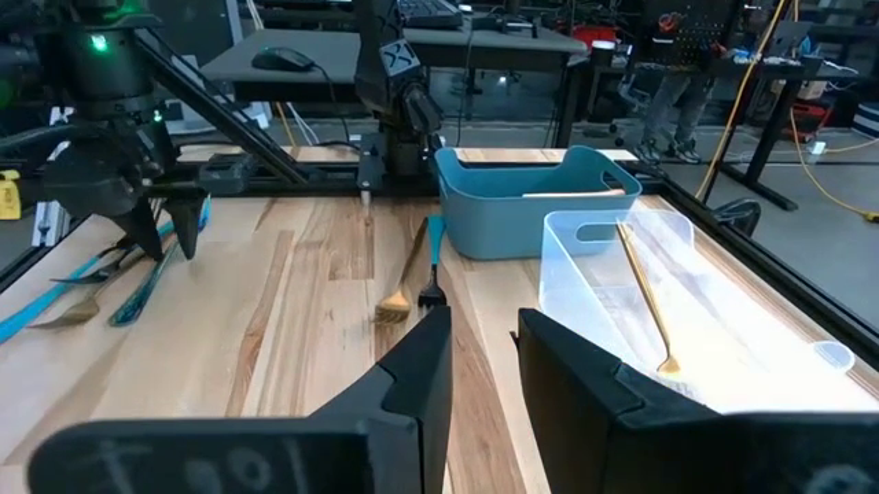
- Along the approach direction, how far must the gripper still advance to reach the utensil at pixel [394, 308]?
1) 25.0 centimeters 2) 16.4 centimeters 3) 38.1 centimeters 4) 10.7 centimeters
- 1)
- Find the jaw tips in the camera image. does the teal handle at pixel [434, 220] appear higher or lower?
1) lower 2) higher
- 2)
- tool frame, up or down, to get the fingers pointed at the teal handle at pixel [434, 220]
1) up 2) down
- 2)
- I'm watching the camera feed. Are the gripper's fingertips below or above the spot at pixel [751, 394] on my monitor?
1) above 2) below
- 1)
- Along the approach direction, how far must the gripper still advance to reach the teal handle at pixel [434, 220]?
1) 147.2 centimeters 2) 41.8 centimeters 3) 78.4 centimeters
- 2)
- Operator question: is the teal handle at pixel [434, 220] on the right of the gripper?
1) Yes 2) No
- 2)
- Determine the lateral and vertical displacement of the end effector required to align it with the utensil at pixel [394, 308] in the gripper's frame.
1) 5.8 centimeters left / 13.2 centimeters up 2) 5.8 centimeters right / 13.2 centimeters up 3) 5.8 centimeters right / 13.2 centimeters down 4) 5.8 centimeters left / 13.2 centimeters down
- 4)
